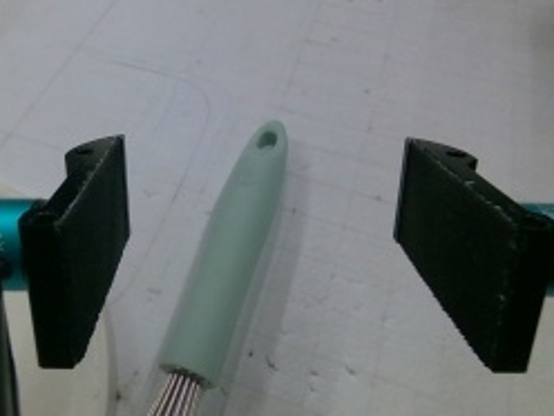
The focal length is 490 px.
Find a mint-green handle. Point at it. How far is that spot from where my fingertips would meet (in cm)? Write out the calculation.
Where the fingertips would meet: pixel (261, 175), depth ≈ 11.2 cm
Mint-green handle: pixel (197, 341), depth ≈ 16.4 cm
Ahead = object depth − fingertip depth = 16.4 − 11.2 = 5.2 cm
Right of the fingertips ≈ -1.7 cm
Down from the fingertips ≈ 5.9 cm
Distance = √(ahead² + right² + down²) = √(5.2² + (-1.7)² + 5.9²) = 8.0 cm
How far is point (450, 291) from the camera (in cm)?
8.6
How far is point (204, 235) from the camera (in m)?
0.217
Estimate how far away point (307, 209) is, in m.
0.224
